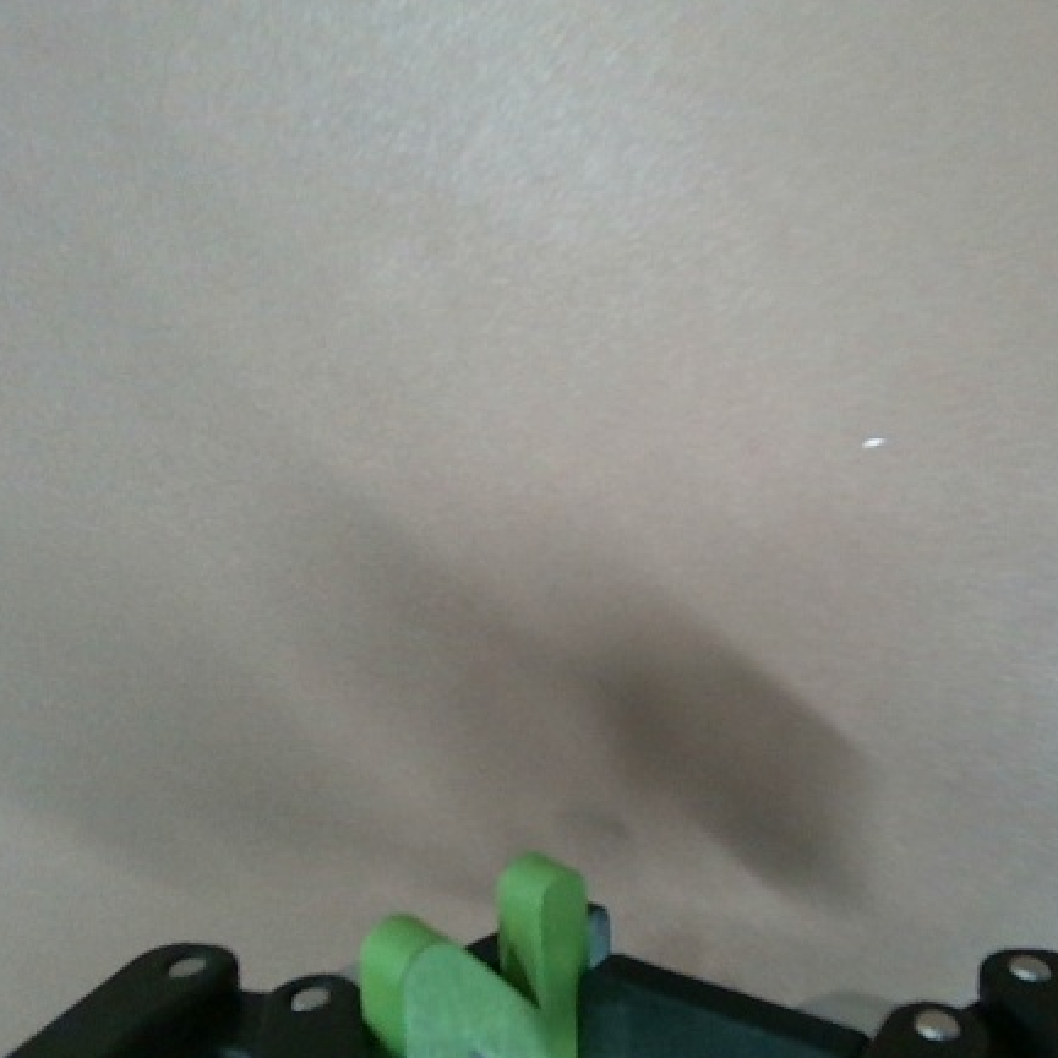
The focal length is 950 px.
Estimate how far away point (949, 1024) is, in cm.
10.5
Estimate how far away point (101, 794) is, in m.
0.164
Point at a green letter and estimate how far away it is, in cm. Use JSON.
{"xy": [434, 1005], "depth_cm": 10.8}
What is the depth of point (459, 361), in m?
0.148
